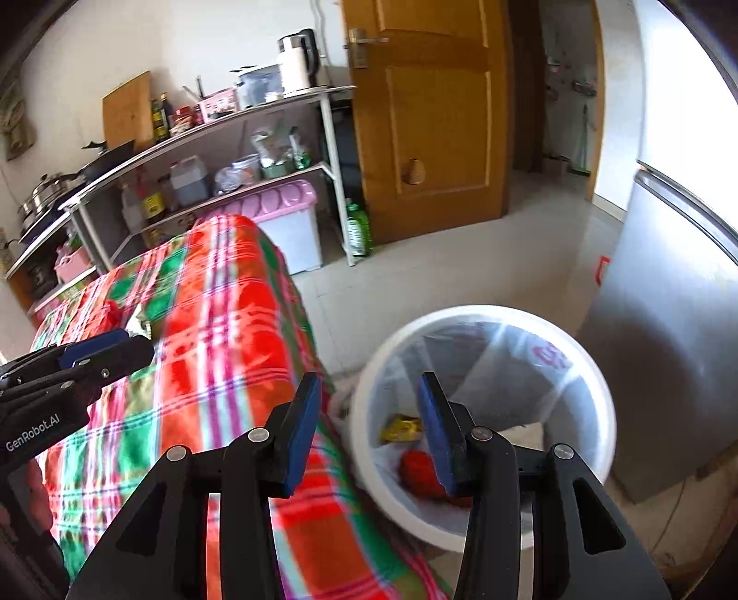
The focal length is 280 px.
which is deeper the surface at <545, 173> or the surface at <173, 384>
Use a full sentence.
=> Of the surface at <545, 173> and the surface at <173, 384>, the more distant from the viewpoint is the surface at <545, 173>.
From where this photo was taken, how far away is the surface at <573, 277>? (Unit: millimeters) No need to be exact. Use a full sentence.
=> The surface at <573, 277> appears at a camera distance of 1040 millimeters.
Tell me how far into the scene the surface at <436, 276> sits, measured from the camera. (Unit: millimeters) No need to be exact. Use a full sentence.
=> The depth of the surface at <436, 276> is 1115 millimeters.
